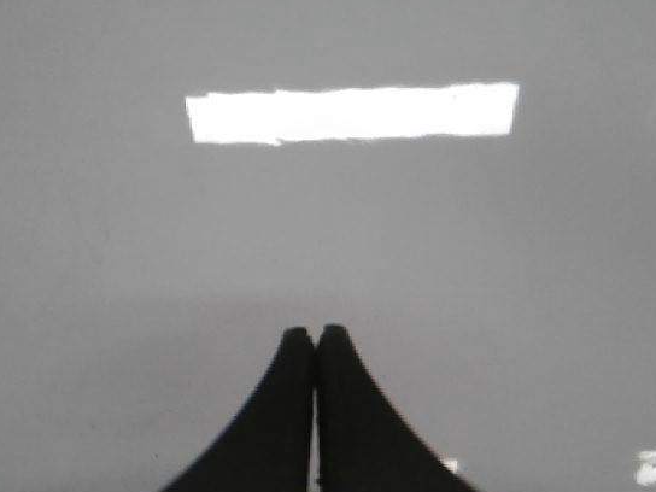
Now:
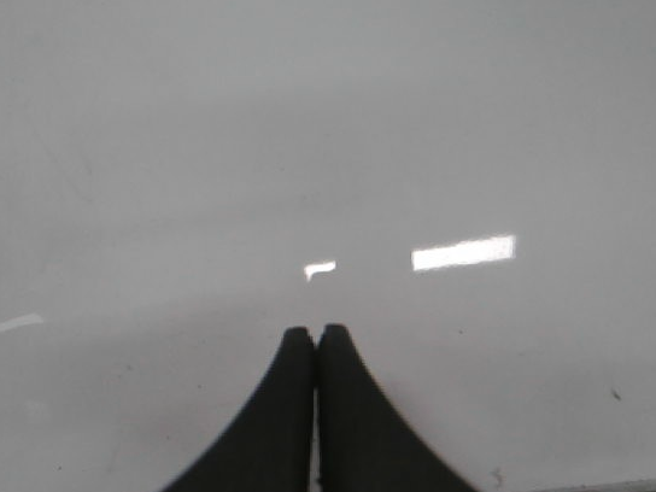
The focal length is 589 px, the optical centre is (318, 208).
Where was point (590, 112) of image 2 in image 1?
[535, 263]
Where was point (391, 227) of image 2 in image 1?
[362, 330]
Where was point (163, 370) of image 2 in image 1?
[127, 433]
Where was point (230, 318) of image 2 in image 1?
[203, 392]
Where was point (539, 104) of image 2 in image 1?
[495, 249]
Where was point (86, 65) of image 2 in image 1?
[131, 155]
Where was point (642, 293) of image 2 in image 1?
[572, 425]
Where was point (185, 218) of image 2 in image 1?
[183, 293]
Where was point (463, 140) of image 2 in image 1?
[432, 267]
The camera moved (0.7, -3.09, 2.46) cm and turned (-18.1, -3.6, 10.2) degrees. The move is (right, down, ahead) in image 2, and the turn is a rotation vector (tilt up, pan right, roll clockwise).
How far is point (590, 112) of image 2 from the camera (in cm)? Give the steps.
In image 1: (535, 263)
Lens distortion: small
Without the rotation = (535, 263) rotated by (18.1, 3.6, -10.2) degrees = (575, 29)
Shift in y = 29 - 112 = -83 px
Pixels from centre = 29 - 208 = -179 px
Depth = (focal length * move down - pixels from centre * move ahead) / shift = (589 * (-3.09) - (-179) * 2.46) / (-83) = (-1820.01 - (-440.34)) / (-83) = -1379.67 / (-83) = 16.6 cm
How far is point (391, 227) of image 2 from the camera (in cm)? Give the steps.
In image 1: (362, 330)
Lens distortion: small
Without the rotation = (362, 330) rotated by (18.1, 3.6, -10.2) degrees = (403, 130)
Shift in y = 130 - 227 = -97 px
Pixels from centre = 130 - 208 = -78 px
Depth = (focal length * move down - pixels from centre * move ahead) / shift = (589 * (-3.09) - (-78) * 2.46) / (-97) = (-1820.01 - (-191.88)) / (-97) = -1628.13 / (-97) = 16.8 cm
